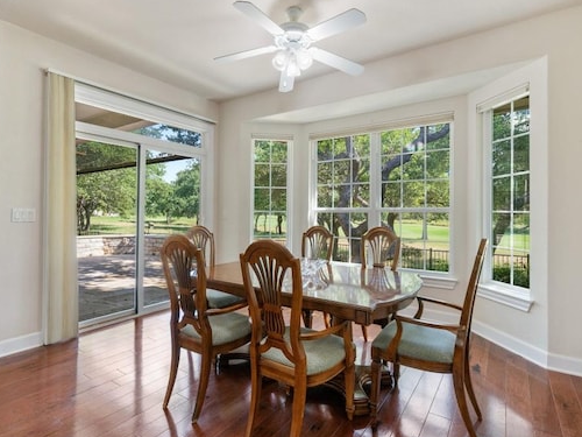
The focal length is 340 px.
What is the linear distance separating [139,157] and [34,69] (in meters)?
1.22

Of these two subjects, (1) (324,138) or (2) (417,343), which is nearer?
(2) (417,343)

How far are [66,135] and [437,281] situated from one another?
396cm

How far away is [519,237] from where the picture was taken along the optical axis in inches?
119

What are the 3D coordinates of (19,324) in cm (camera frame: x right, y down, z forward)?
(-231, 90, 286)

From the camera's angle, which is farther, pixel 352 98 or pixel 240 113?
pixel 240 113

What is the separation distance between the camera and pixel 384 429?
6.13ft

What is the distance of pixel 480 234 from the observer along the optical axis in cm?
338

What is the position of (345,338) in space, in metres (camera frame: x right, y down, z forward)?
(0.30, 0.66, 1.85)

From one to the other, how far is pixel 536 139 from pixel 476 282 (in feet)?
5.58

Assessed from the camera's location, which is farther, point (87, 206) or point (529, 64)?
point (87, 206)

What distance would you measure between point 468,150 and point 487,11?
132cm

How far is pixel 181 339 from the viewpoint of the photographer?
6.94 feet

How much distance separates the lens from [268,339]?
176 centimetres

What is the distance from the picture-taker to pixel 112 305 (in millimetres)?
3745

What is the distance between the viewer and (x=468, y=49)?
2.94 meters

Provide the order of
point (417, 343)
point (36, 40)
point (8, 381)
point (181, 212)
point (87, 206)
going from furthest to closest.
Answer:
point (181, 212) > point (87, 206) > point (36, 40) > point (8, 381) > point (417, 343)

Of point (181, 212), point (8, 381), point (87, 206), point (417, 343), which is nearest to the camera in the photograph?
point (417, 343)

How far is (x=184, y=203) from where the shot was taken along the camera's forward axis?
4431 millimetres

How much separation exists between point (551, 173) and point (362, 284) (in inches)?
69.4

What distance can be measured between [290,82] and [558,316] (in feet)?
9.18

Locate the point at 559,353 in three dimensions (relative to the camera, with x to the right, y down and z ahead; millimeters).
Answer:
(2041, 1025, 2578)

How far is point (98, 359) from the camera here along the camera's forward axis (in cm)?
272
